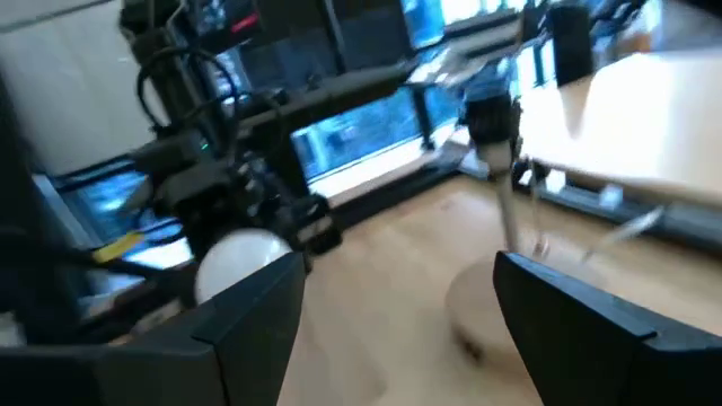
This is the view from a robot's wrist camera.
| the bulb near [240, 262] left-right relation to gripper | Left |
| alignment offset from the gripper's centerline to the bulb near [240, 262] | Left by 8.6 centimetres, down by 5.2 centimetres |
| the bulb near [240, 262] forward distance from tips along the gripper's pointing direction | 9.3 centimetres |
